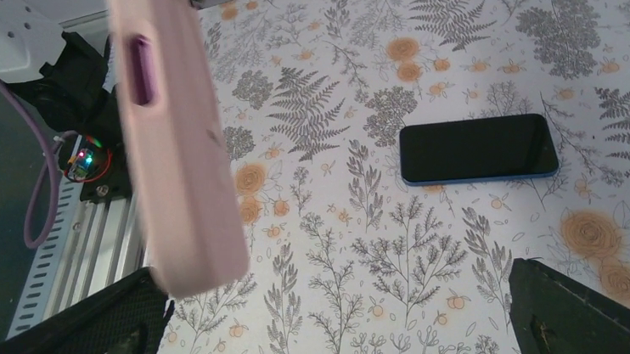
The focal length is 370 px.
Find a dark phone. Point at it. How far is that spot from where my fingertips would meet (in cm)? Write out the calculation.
Where the fingertips would meet: pixel (340, 285), depth ≈ 9.5 cm
Dark phone: pixel (492, 148), depth ≈ 36.4 cm
Ahead = object depth − fingertip depth = 36.4 − 9.5 = 26.9 cm
Right of the fingertips ≈ 15.8 cm
Down from the fingertips ≈ -4.1 cm
Distance = √(ahead² + right² + down²) = √(26.9² + 15.8² + (-4.1)²) = 31.5 cm
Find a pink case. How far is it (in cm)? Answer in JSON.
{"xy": [190, 224], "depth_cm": 7.7}
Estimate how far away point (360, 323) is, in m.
0.32
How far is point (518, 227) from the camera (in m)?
0.33
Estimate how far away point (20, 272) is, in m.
0.43
